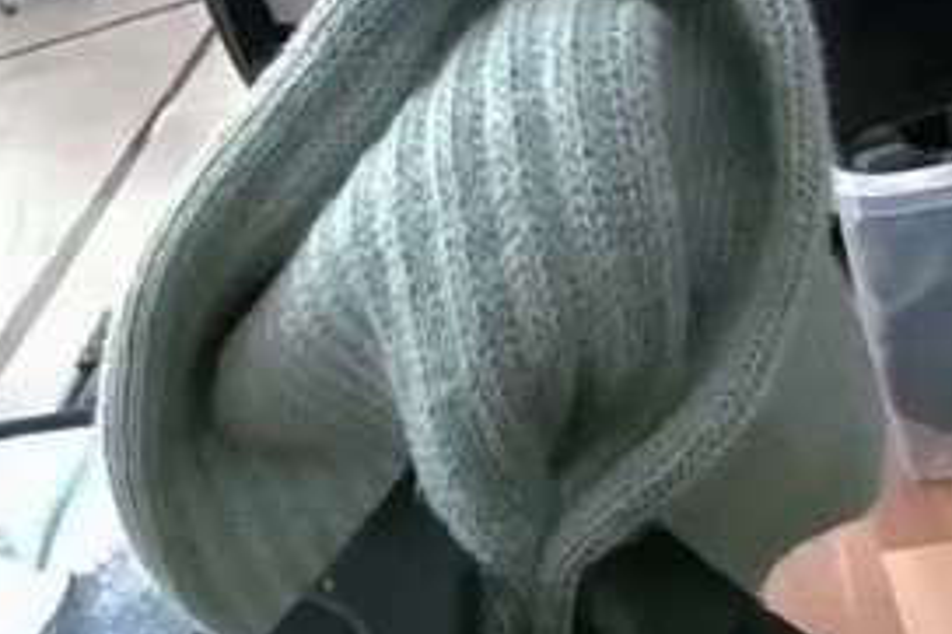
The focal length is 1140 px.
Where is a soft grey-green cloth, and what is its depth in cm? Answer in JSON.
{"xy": [488, 285], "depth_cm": 8.4}
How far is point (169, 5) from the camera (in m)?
4.971
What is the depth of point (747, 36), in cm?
8.5
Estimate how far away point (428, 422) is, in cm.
8.6
